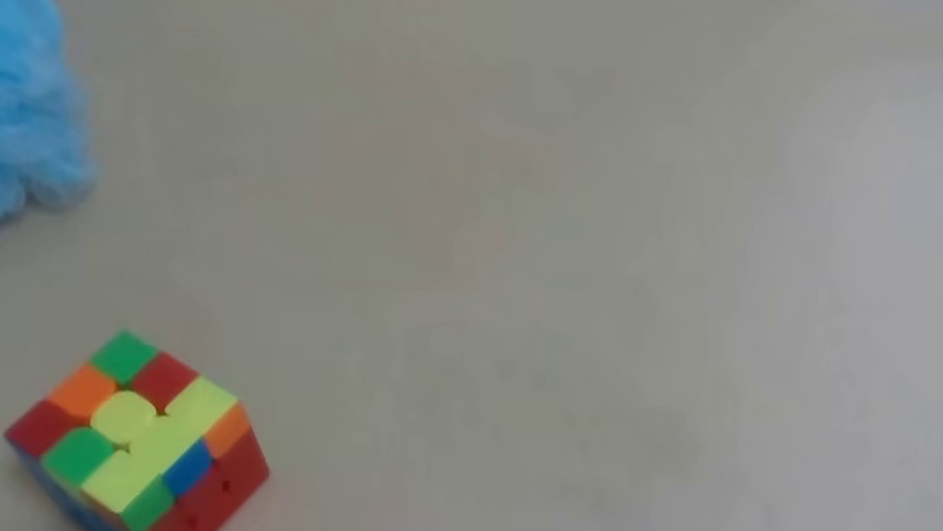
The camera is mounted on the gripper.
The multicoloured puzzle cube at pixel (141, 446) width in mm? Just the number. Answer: 73
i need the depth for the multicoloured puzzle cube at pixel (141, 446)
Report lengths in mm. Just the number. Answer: 349
